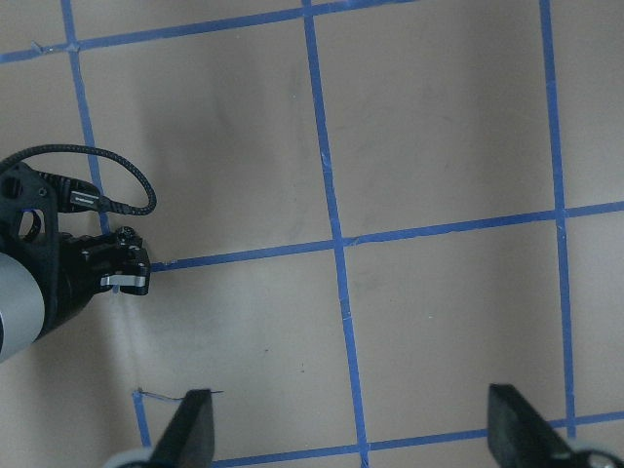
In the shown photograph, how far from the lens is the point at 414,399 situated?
0.512 m

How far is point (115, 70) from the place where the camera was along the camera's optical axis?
46.6 cm

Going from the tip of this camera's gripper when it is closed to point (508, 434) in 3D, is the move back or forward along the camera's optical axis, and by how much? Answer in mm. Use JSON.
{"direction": "back", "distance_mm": 31}

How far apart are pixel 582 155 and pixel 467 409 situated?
0.304m

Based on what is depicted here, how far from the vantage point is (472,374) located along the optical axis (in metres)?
0.508

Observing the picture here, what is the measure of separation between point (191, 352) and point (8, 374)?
0.214m

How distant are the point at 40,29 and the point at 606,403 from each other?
733mm

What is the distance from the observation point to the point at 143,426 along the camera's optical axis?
0.520m

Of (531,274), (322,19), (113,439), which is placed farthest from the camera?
(113,439)

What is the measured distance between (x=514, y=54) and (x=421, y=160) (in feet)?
0.460

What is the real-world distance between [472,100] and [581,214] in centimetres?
16.9

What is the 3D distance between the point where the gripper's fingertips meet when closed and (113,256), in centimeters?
32.2

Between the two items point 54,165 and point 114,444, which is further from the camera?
point 114,444

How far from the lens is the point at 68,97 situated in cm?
47.0

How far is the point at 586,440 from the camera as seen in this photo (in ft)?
1.696

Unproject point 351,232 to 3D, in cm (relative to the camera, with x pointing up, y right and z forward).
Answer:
(0.2, 4.0, 48.7)

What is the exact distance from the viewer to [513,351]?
50.4cm

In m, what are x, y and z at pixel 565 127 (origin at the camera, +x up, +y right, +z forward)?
(0.111, 0.260, 0.470)

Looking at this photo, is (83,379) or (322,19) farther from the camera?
(83,379)

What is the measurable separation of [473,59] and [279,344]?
364 millimetres

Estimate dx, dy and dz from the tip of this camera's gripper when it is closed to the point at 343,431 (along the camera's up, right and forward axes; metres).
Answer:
(-0.168, 0.022, 0.359)

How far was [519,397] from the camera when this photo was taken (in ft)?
0.437

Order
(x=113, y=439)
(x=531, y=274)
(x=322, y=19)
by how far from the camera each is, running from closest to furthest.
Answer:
(x=322, y=19), (x=531, y=274), (x=113, y=439)

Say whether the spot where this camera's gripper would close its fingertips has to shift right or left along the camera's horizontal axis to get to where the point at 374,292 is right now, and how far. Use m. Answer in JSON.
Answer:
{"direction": "right", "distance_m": 0.055}

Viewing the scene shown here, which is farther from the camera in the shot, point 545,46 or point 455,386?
point 455,386

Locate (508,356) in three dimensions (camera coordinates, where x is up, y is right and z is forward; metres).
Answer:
(-0.136, 0.216, 0.504)

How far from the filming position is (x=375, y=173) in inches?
18.82
